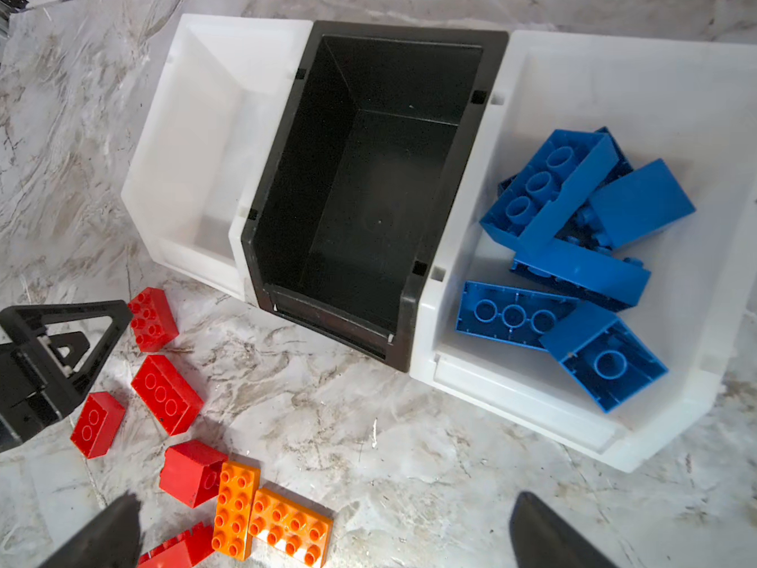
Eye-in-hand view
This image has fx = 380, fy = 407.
[request] Quick sanity check: is the white bin at (729, 139) closer than 50 centimeters to the end effector tips?
A. No
B. Yes
[reply] B.
